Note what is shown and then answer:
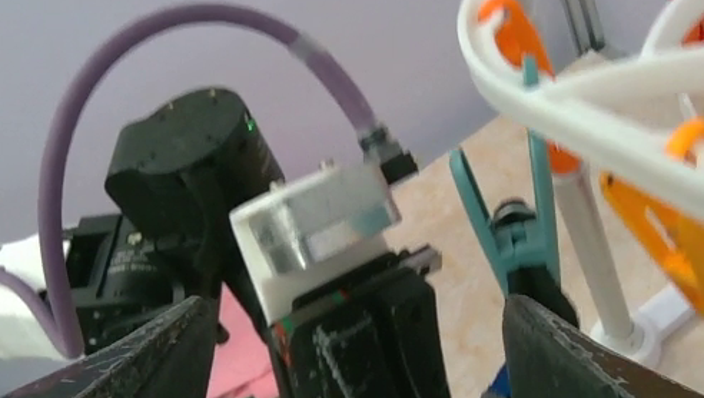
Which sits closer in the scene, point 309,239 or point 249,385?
point 309,239

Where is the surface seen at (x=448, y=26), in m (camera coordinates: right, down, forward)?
(0.123, -0.218, 0.786)

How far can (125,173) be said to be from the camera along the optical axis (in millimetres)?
267

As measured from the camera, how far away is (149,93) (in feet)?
2.327

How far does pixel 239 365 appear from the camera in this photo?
0.703 meters

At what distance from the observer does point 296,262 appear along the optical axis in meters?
0.204

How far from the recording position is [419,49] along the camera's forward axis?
31.11 inches

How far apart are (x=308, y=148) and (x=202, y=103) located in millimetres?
536

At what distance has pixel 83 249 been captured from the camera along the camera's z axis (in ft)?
1.119

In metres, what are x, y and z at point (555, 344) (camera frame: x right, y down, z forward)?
(0.036, 0.026, 0.107)

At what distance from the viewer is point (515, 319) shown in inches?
5.27

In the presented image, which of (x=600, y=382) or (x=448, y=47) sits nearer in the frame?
(x=600, y=382)

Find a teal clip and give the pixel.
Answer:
(515, 234)

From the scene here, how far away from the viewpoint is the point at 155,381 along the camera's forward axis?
106 mm

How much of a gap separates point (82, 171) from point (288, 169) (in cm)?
24.9

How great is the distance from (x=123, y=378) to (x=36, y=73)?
0.657 m

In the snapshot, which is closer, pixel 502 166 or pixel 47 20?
pixel 47 20

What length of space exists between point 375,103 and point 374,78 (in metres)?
0.037
